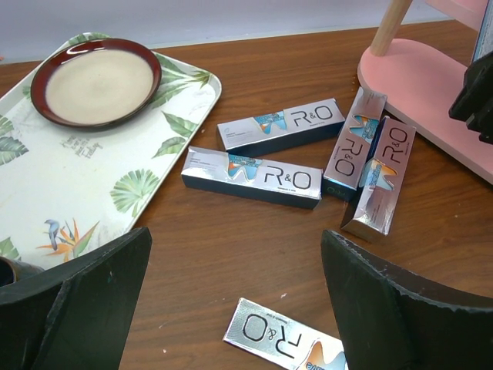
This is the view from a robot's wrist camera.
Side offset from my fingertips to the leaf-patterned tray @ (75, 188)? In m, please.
left by 0.235 metres
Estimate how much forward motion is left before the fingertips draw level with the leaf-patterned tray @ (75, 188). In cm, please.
roughly 19.7 centimetres
